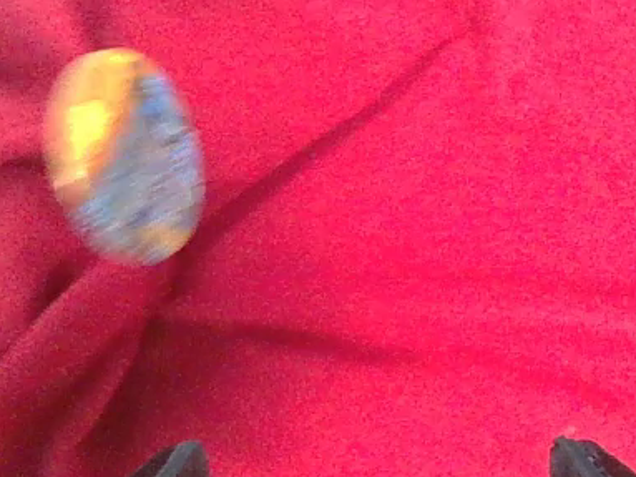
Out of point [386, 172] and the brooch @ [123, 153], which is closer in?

The brooch @ [123, 153]

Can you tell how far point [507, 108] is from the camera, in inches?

Around 7.7 in

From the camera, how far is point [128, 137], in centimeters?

Around 13.0 cm

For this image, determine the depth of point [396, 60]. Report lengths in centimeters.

Around 20.1 cm

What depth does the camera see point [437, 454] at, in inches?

Around 6.8 in

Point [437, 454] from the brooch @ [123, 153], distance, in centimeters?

Around 11.1 cm

